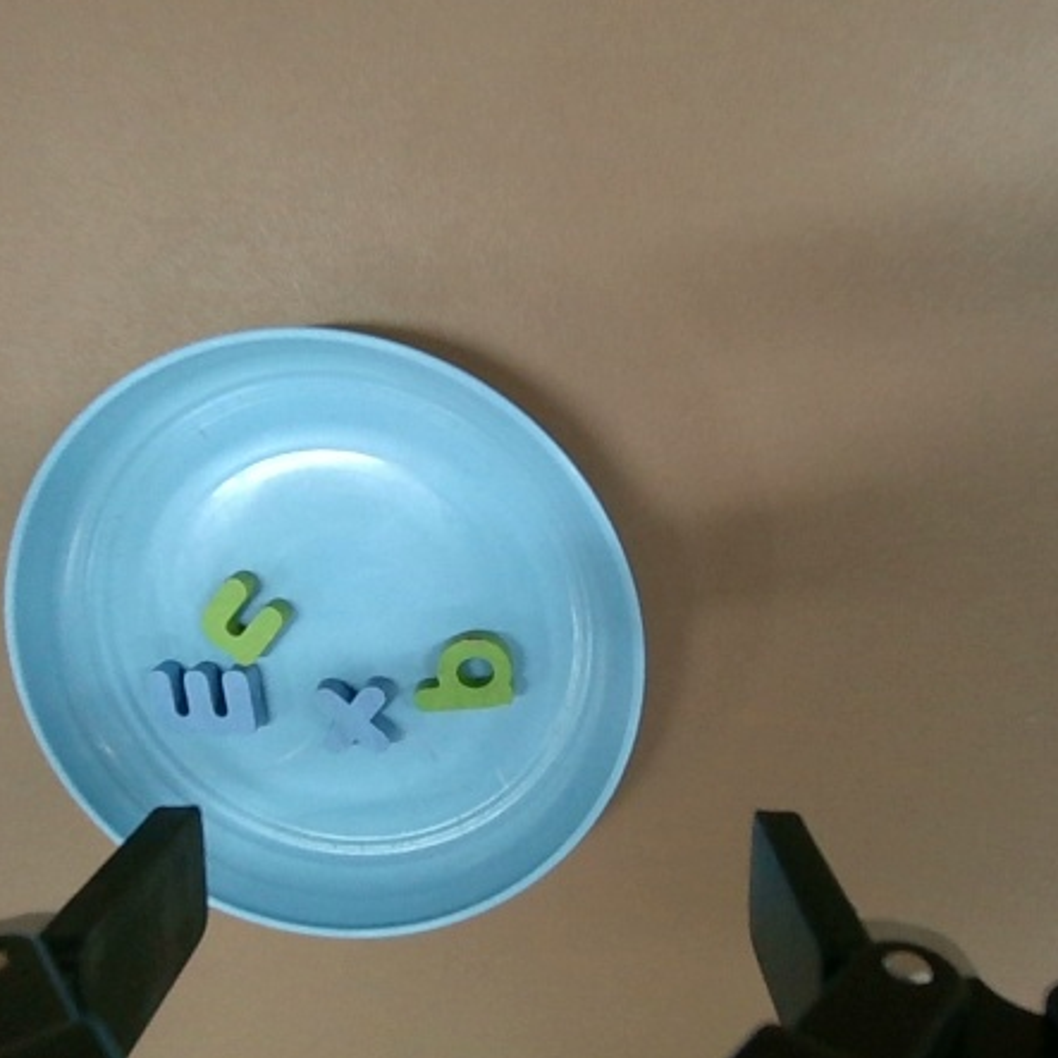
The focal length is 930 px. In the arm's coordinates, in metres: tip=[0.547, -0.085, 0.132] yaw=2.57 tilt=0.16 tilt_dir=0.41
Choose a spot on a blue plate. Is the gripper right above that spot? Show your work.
Blue plate: at (552, 550)
Where the gripper would land: (538, 616)
Offset right in the picture ≈ 0.006 m
Offset up in the picture ≈ 0.023 m
Picture right, in the arm's axes = (cos(yaw), sin(yaw)) = (cos(2.57), sin(2.57)) = (-0.841, 0.541)
Picture up, in the arm's axes = (-sin(yaw), cos(yaw)) = (-0.541, -0.841)
Move = offset right × picture right + offset up × picture up = 0.006 × (-0.841, 0.541) + 0.023 × (-0.541, -0.841) = (-0.017, -0.016) m
New position = tip + move = (0.547, -0.085) + (-0.017, -0.016) = (0.530, -0.101) m
Length of the move = √((-0.017)² + (-0.016)²) = 0.023 m
Lined up (within 0.02 m)? 0.023 ≥ 0.02, so no
